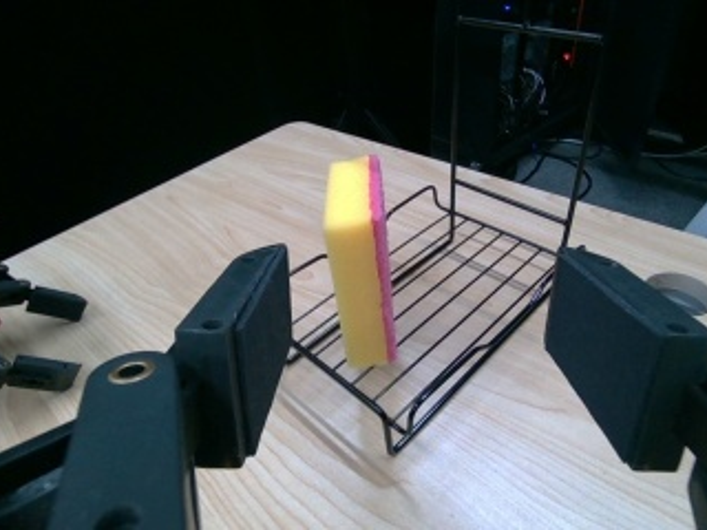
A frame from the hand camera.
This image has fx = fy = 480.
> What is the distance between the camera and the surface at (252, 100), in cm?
Roughly 115.1 cm.
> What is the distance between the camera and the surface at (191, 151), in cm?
Roughly 106.5 cm.
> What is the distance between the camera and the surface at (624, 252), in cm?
Roughly 40.1 cm.
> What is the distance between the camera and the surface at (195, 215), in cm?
Roughly 54.1 cm.
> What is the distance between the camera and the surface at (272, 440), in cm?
Roughly 30.9 cm.
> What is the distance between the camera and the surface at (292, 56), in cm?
Roughly 119.8 cm.
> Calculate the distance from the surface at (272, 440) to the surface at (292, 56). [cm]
109.4 cm
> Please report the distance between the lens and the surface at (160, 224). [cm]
That's 53.6 cm.
